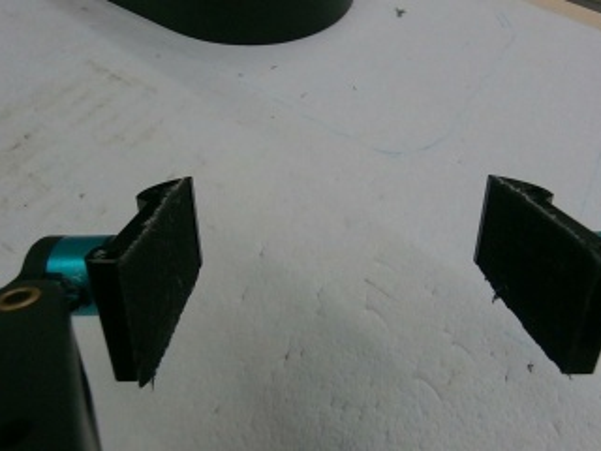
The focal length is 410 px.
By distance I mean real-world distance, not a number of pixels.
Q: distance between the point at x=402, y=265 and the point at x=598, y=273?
0.092m.
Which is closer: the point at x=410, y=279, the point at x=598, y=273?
The point at x=598, y=273.
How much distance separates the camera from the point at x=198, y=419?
0.128m.
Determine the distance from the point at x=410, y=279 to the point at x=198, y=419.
0.091m.
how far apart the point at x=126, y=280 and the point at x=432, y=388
0.108m.
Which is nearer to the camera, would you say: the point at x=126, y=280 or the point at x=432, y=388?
The point at x=126, y=280.
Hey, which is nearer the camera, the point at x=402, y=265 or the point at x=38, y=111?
The point at x=402, y=265.
